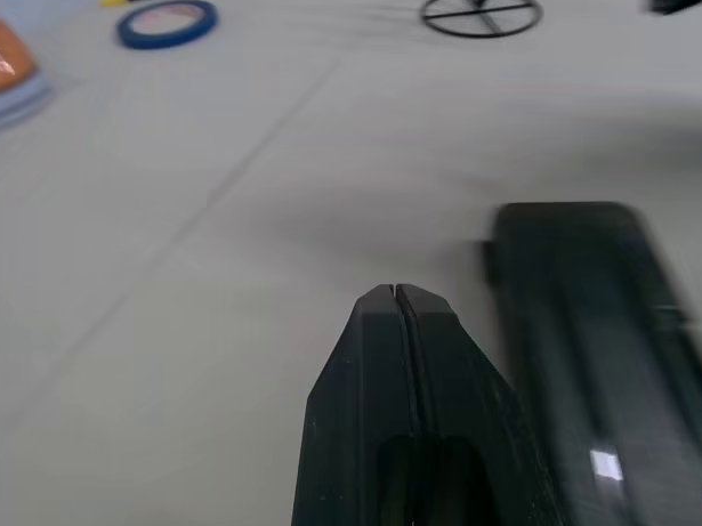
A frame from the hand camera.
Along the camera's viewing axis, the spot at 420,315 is 7.5 cm out.
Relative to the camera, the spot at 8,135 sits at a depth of 42.9 cm.
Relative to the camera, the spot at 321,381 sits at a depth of 6.8 cm.
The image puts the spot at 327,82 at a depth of 41.7 cm.
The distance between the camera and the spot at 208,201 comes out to 32.6 cm.
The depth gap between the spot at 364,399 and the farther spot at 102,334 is 20.3 cm.
